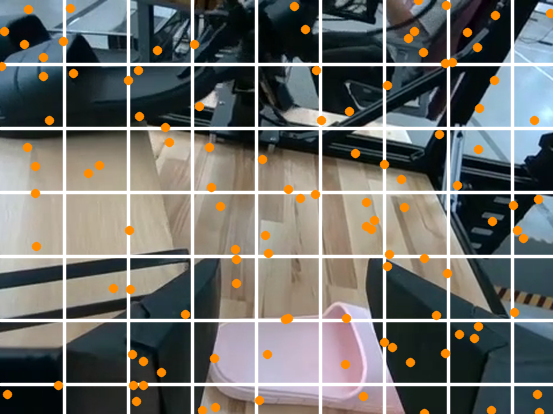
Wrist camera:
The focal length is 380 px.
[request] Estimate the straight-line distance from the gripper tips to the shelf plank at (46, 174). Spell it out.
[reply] twelve inches
